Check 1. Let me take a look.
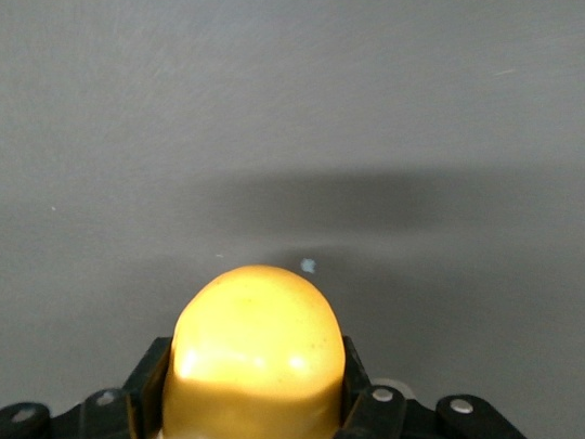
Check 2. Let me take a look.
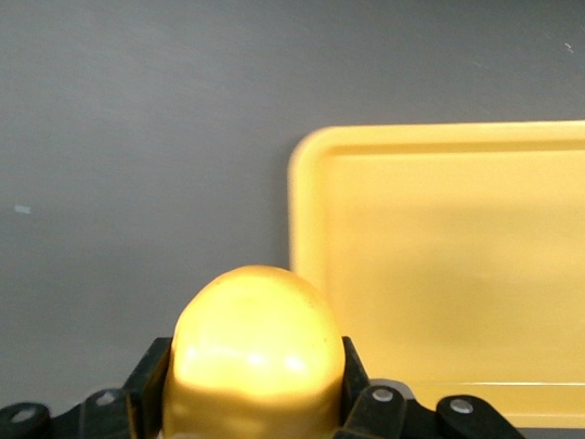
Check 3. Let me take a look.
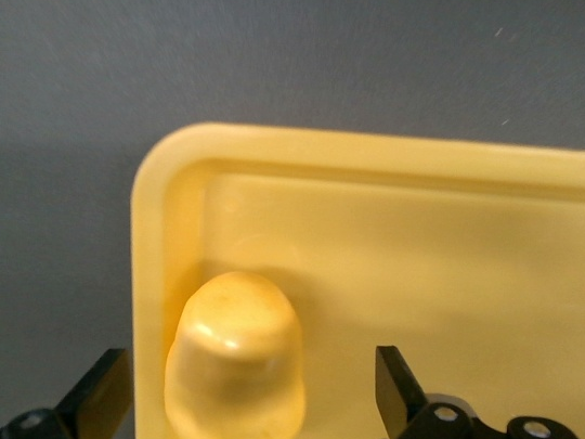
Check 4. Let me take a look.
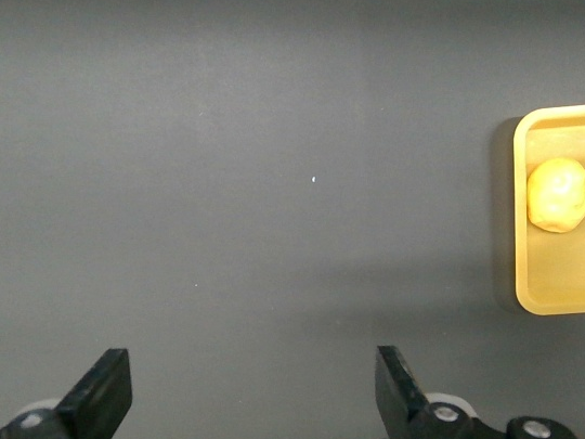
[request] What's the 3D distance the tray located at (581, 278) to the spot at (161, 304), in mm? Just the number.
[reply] 567
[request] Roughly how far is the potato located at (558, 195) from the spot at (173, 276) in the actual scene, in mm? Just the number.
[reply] 497
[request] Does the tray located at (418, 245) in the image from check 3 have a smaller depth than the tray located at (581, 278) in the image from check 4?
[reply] yes
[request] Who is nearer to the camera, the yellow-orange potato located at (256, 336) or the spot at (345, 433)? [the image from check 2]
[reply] spot at (345, 433)
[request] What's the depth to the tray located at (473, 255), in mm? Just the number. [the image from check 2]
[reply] 365
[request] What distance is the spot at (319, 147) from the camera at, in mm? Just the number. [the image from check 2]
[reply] 328
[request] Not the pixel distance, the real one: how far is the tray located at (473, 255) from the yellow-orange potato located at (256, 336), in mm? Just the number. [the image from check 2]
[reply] 284
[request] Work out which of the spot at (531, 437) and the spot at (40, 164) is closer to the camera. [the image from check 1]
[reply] spot at (40, 164)
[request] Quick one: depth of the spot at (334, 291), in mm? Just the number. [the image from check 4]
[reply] 574
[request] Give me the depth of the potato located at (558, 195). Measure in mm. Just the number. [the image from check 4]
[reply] 506
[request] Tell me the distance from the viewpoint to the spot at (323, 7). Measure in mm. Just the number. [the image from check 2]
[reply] 332
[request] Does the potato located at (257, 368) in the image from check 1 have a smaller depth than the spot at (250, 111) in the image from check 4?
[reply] yes
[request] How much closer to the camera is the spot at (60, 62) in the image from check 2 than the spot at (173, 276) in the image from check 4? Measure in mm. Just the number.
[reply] 229
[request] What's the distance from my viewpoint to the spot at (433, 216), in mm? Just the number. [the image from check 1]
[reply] 199
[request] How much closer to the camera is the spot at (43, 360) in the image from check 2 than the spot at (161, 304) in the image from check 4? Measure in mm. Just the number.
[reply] 177
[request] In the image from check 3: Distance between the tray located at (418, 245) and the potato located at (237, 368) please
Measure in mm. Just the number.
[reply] 100
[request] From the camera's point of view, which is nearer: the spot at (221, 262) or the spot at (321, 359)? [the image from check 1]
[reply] spot at (321, 359)
